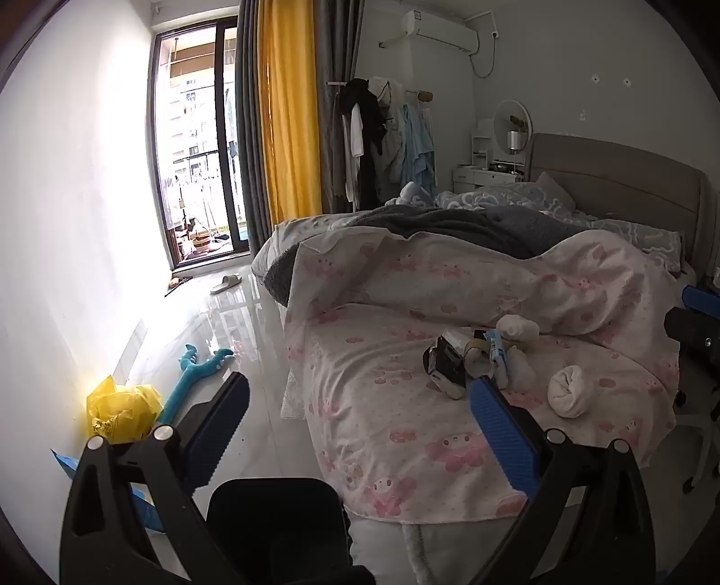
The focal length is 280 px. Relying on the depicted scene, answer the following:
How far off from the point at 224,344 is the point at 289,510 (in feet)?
3.109

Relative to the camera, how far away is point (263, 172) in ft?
5.646

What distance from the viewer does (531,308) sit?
0.418 metres

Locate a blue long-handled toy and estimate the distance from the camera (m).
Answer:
[198, 374], 0.952 m

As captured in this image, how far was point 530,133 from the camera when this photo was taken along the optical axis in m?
1.740

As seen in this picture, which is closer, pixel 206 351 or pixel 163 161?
pixel 206 351

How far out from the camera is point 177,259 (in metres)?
2.086

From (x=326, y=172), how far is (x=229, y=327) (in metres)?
1.325

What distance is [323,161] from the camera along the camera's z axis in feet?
6.219

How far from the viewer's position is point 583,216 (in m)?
1.341

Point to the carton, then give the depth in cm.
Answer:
(443, 365), 30.7 cm

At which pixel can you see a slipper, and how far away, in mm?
(227,284), 1739 mm

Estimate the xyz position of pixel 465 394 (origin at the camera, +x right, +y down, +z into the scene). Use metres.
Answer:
(0.131, 0.117, 0.305)

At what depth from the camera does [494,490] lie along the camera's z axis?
0.191 m

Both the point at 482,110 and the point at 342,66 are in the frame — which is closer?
the point at 342,66

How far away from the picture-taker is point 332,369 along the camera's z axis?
40.1 cm

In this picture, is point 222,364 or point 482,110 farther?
point 482,110

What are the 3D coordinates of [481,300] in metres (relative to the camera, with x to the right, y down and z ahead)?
(0.213, 0.003, 0.445)

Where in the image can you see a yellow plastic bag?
[122, 407]

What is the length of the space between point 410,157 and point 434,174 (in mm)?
257

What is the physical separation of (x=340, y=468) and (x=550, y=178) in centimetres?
204.0
